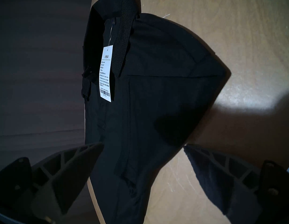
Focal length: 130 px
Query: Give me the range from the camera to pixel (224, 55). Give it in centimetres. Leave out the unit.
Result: 8.5
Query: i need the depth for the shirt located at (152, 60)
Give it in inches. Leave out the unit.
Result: 5.7
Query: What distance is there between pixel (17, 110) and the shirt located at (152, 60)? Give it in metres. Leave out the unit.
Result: 1.233
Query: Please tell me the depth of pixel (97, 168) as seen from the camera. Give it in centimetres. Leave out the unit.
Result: 46.5
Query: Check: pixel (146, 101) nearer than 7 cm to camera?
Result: No
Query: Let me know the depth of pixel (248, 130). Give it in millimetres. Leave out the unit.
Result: 76
